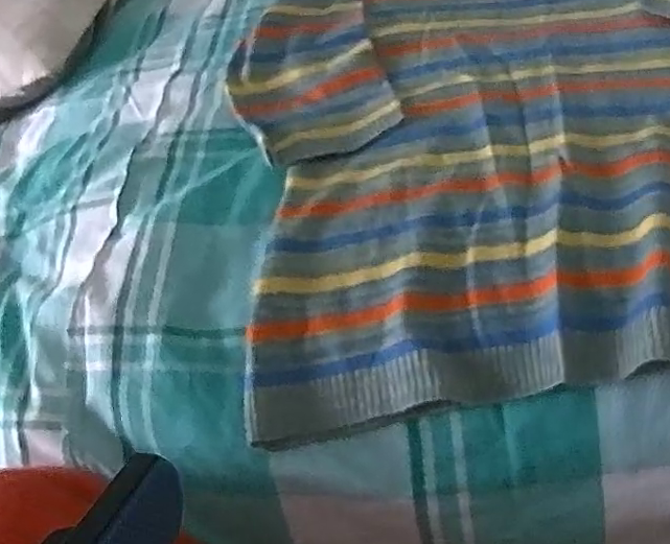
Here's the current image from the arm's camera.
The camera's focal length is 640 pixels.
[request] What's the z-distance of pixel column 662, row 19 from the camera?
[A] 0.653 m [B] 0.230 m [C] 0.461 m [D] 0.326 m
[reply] [C]
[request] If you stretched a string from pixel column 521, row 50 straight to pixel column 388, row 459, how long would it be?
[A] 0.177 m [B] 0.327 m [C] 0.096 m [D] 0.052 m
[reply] [B]
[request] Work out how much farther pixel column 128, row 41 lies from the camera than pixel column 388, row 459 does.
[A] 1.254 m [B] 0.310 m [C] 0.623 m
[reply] [B]
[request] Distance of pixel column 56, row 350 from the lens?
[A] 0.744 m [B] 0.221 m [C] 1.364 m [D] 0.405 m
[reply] [D]
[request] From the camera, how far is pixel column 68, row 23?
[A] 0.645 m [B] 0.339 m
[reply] [A]
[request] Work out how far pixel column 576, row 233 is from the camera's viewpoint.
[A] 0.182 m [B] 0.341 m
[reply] [B]
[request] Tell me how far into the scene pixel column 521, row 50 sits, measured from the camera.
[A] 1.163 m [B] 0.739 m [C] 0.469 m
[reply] [C]
